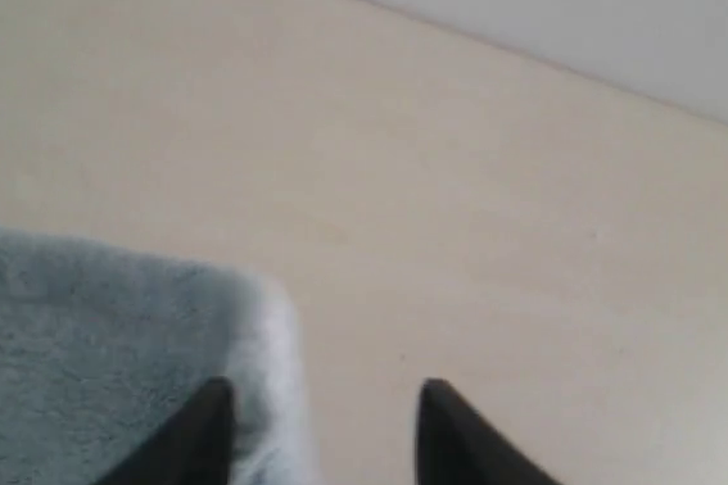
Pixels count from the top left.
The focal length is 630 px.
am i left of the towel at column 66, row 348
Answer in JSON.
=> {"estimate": false}
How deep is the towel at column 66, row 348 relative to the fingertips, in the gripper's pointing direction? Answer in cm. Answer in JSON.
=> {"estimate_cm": 8.4}
